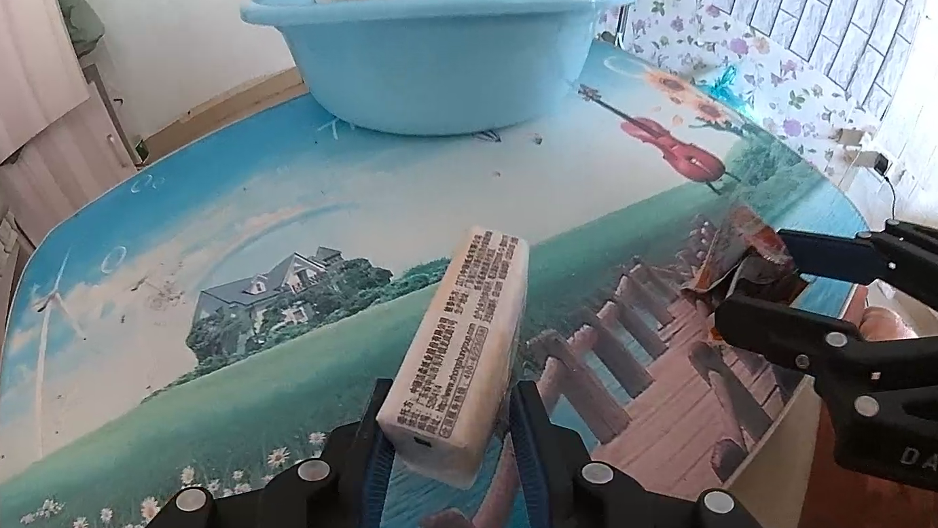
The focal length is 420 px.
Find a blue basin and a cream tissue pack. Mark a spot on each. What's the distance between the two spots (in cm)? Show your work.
Blue basin: pixel (437, 54), depth: about 16.2 cm
Cream tissue pack: pixel (462, 353), depth: about 9.1 cm
Offset in the image plane: about 11.6 cm
Depth offset = 16.2 - 9.1 = 7.1 cm
Straight-line distance = sqrt(offset in the image plane^2 + depth offset^2) = sqrt(11.6^2 + 7.1^2) = 13.6 cm
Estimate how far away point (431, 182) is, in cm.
21.1
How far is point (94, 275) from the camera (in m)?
0.187
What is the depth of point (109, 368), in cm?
14.8
